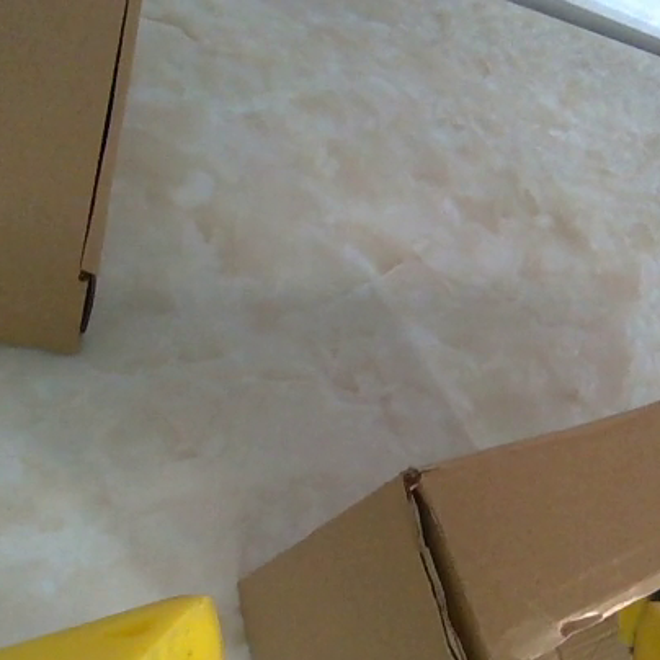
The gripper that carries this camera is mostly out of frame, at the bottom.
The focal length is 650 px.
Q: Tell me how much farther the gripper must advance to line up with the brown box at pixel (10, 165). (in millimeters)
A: 165 mm
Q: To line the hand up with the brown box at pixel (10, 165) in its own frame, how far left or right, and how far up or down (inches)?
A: left 5.8 in / up 1.9 in
